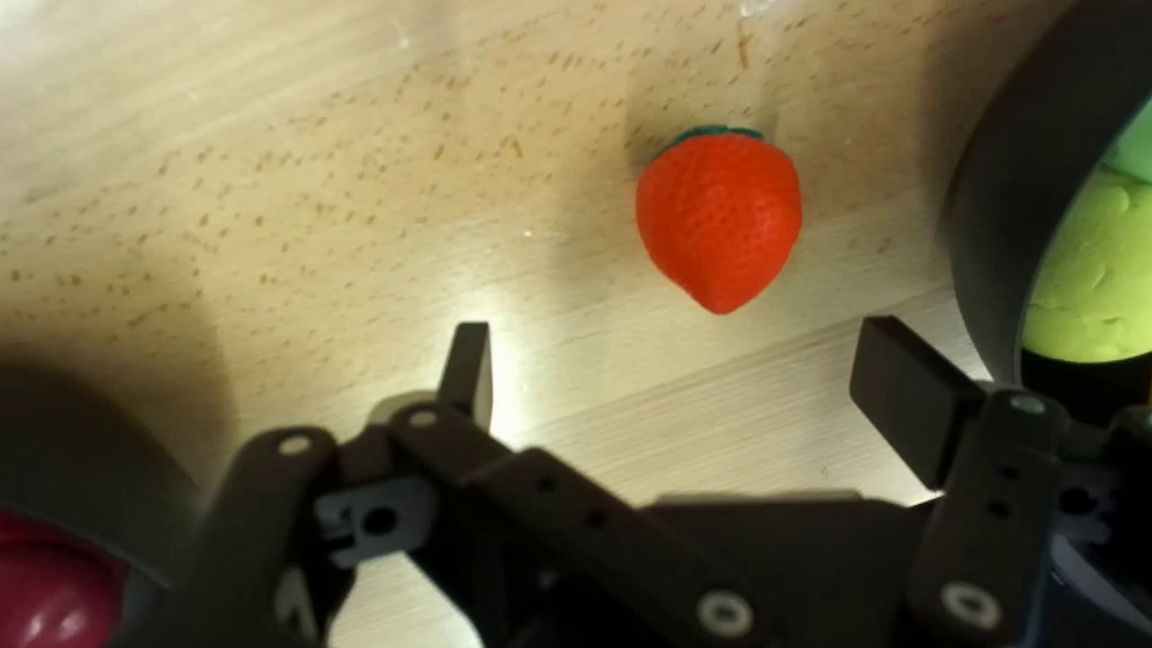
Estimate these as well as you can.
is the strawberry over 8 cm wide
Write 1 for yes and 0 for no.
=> 0
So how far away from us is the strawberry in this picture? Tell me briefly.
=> Around 16.2 cm.
